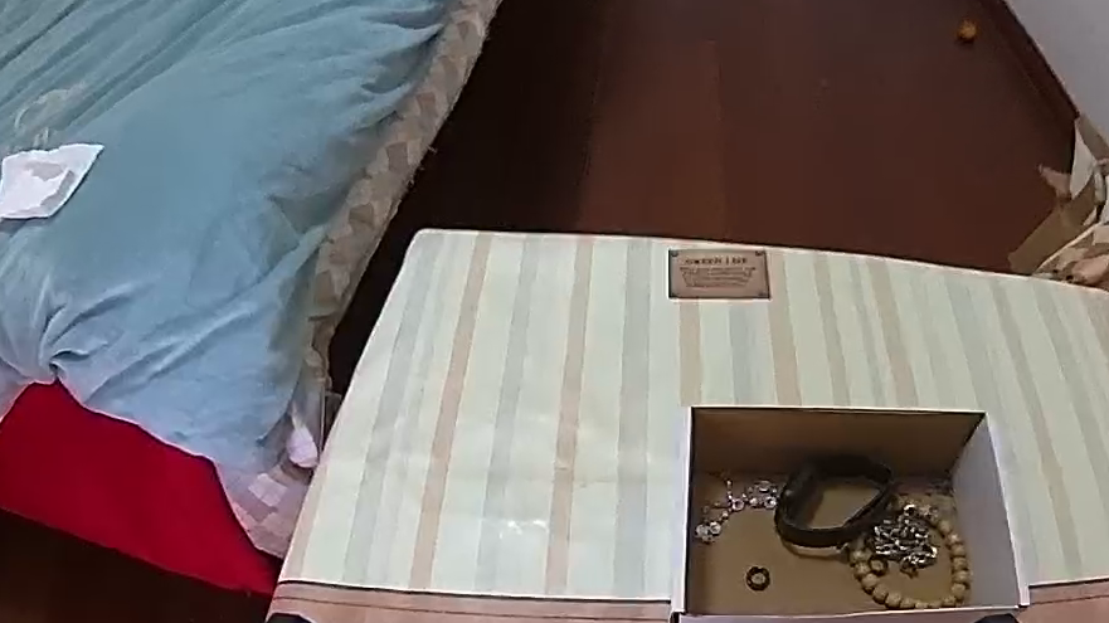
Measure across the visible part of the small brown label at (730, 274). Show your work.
True span ~ 7.4 cm
Endpoints: (670, 274), (768, 274)
Span in the image = 768 - 670 = 98 px
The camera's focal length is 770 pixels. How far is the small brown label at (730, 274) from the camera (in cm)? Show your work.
Depth = focal length * true span / span in the image = 770 * 7.4 / 98 = 58.1 cm
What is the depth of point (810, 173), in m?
1.331
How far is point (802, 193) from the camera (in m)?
1.299
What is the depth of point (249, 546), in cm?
63.1
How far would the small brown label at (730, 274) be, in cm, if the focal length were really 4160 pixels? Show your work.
Depth = focal length * true span / span in the image = 4160 * 7.4 / 98 = 314.1 cm
